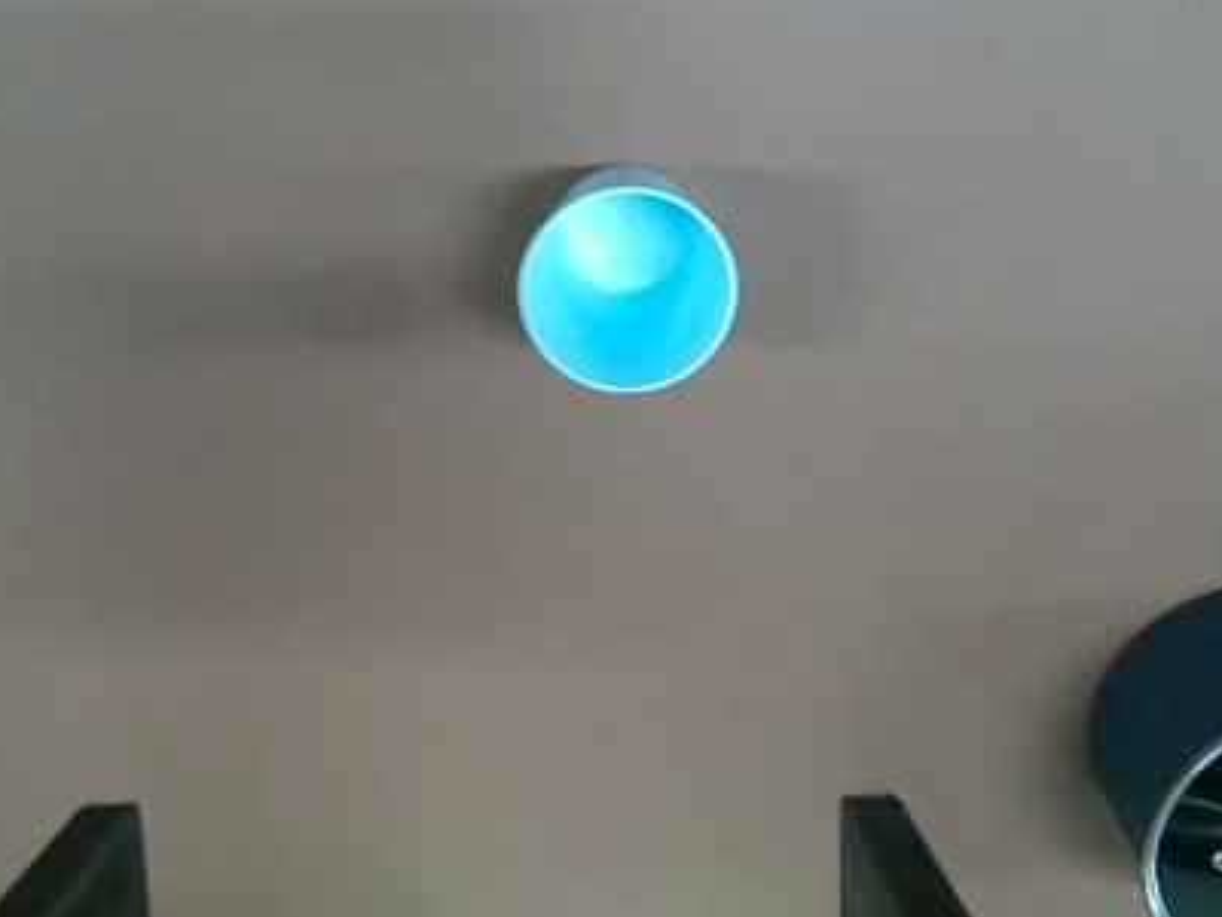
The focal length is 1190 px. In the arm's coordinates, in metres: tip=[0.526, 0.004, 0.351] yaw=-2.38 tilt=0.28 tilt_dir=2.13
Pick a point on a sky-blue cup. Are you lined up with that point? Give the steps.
Sky-blue cup: pixel (624, 288)
Where the gripper would land: (587, 209)
Error right in the picture ≈ 0.014 m
Error up in the picture ≈ -0.034 m
Picture right, in the arm's axes = (cos(yaw), sin(yaw)) = (cos(-2.38), sin(-2.38)) = (-0.724, -0.690)
Picture up, in the arm's axes = (-sin(yaw), cos(yaw)) = (0.690, -0.724)
Move = error right · picture right + error up · picture up = 0.014 · (-0.724, -0.690) + (-0.034) · (0.690, -0.724) = (-0.034, 0.015) m
New position = tip + move = (0.526, 0.004) + (-0.034, 0.015) = (0.492, 0.019) m
Length of the move = √((-0.034)² + 0.015²) = 0.037 m
Lined up (within 0.02 m)? 0.037 ≥ 0.02, so no
